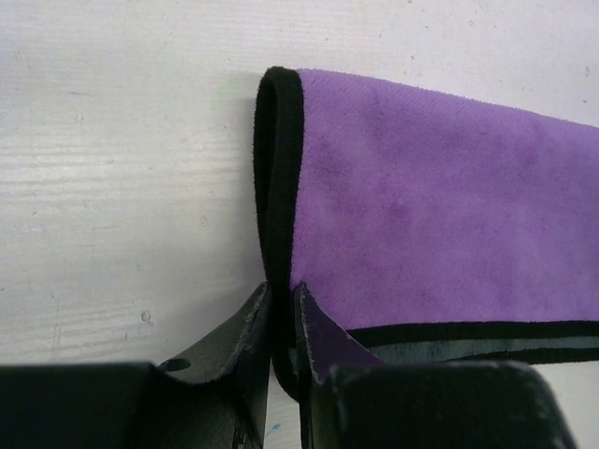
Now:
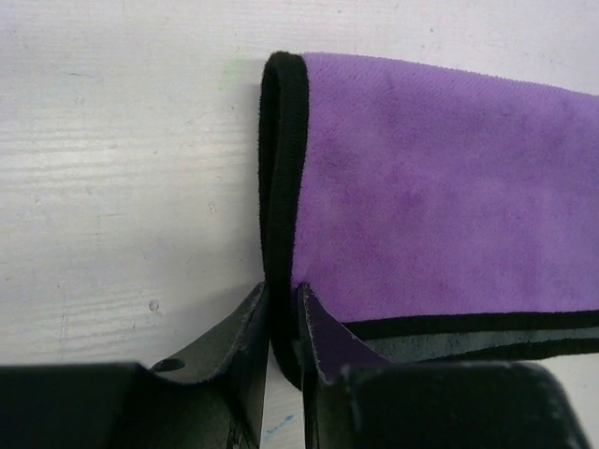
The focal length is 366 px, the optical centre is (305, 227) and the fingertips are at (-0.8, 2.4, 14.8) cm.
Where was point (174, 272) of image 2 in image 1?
[166, 283]
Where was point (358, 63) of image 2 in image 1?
[348, 78]
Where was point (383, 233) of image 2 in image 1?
[372, 242]
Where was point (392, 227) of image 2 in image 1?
[381, 237]
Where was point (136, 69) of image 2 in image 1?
[134, 89]
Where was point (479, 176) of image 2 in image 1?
[460, 190]
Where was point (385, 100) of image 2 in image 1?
[371, 113]
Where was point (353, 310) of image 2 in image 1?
[346, 318]
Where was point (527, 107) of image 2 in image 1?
[501, 127]
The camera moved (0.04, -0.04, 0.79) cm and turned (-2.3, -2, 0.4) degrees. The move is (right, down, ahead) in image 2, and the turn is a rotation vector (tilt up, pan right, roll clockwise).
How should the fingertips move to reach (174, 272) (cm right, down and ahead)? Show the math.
In image 1: (166, 283)
Lens distortion: small
Without the rotation = (166, 283) rotated by (2.3, 2, -0.4) degrees = (181, 268)
Disparity in x = 181 - 174 = 7 px, too small to triangulate
Estimated depth ≈ 15.1 cm
Right of the camera = (x - centre x) · depth / focal length = (174 - 305) · 15.1 / 366 = -5.4 cm
Down from the camera = (y - centre y) · depth / focal length = (272 - 227) · 15.1 / 366 = 1.9 cm
From the fingertips = (right, down, depth) - fingertips = (-5.4, 1.9, 15.1) - (-0.8, 2.4, 14.8) = (-4.6, -0.5, 0.3) cm
Between the fingers? maybe
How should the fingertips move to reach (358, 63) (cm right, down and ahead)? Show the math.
In image 1: (348, 78)
Lens distortion: small
Without the rotation = (348, 78) rotated by (2.3, 2, -0.4) degrees = (361, 59)
Disparity in y = 59 - 63 = -4 px, too small to triangulate
Estimated depth ≈ 15.0 cm
Right of the camera = (x - centre x) · depth / focal length = (358 - 305) · 15.0 / 366 = 2.2 cm
Down from the camera = (y - centre y) · depth / focal length = (63 - 227) · 15.0 / 366 = -6.7 cm
From the fingertips = (right, down, depth) - fingertips = (2.2, -6.7, 15.0) - (-0.8, 2.4, 14.8) = (3.0, -9.1, 0.2) cm
Between the fingers? no
